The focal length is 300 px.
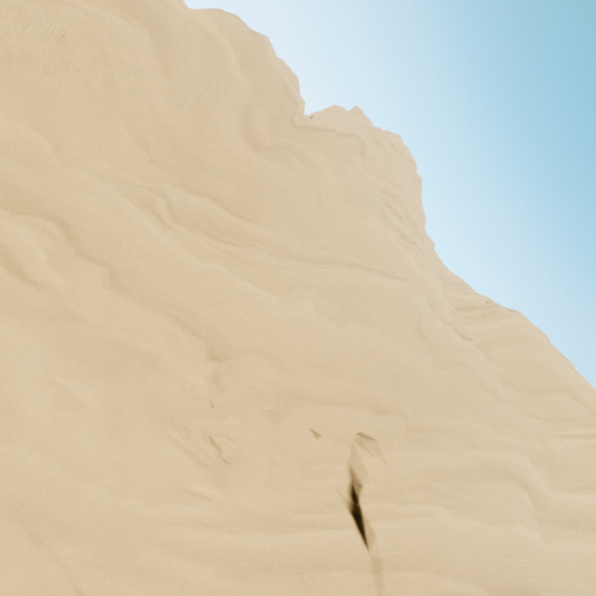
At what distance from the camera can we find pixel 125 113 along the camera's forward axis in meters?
6.81

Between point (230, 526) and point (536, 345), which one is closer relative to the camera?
point (230, 526)

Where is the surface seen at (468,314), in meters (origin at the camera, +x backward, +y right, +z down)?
(-11.94, 6.85, 0.65)

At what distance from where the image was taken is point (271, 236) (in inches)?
319

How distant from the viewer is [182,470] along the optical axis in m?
6.91

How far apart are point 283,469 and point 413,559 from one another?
3552 millimetres

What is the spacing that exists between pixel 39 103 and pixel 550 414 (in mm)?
15702

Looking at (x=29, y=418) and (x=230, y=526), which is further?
(x=230, y=526)

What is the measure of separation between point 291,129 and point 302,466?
9488mm

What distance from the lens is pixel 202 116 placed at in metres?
7.51

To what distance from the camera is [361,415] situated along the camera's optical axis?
24.8ft

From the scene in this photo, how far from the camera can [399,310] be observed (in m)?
7.71

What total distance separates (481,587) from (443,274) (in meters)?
10.5

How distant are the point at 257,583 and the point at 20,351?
740 centimetres

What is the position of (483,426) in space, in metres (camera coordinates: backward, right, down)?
(-8.25, 5.14, 3.54)

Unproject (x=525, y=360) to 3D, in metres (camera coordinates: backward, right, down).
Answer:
(-10.46, 7.99, 2.21)

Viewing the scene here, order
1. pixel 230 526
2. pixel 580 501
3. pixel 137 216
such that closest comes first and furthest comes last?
1. pixel 137 216
2. pixel 230 526
3. pixel 580 501

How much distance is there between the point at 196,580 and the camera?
688 cm

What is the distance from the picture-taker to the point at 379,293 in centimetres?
761

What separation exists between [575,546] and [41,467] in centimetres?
1252

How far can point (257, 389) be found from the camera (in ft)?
22.9

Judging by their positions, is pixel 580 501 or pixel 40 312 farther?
pixel 580 501

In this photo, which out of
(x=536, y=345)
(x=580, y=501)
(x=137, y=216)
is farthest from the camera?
(x=536, y=345)
